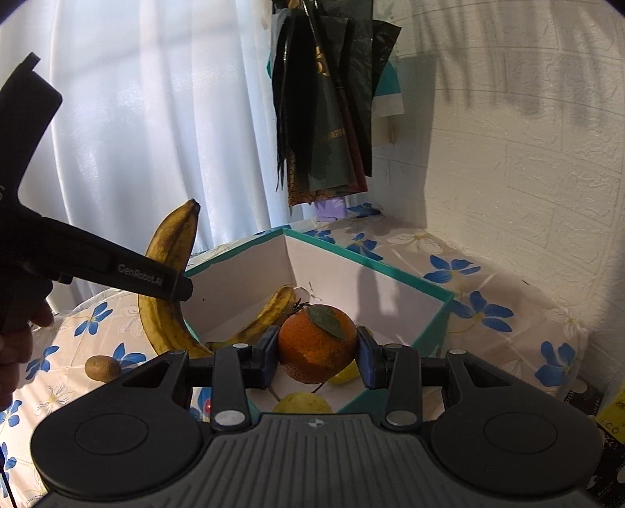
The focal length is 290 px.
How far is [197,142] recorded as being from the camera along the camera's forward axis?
0.583 metres

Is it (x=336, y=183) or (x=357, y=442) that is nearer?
(x=357, y=442)

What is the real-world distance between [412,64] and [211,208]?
1.825ft

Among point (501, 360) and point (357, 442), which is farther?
point (501, 360)

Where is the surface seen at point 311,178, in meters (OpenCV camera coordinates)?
(-0.007, -0.151, 0.503)

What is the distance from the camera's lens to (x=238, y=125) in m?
0.593

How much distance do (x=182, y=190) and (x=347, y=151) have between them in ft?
1.331

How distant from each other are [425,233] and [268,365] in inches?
22.15

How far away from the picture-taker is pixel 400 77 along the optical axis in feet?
1.614

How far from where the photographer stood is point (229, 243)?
0.656 metres

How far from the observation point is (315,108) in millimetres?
414

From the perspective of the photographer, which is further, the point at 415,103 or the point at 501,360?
the point at 415,103

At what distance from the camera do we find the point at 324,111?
409mm

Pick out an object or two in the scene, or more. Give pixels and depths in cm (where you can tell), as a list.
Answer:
- kiwi [102,367]: 32.1 cm
- orange [316,344]: 11.1 cm
- flowered tablecloth [488,281]: 42.4 cm
- box [371,266]: 34.2 cm
- red cherry tomato [208,405]

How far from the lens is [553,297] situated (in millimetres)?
359

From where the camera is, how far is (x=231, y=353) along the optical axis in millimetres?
88

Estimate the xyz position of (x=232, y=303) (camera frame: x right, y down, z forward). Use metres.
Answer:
(-0.129, 0.061, 0.436)

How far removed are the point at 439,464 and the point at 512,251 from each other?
0.497 meters
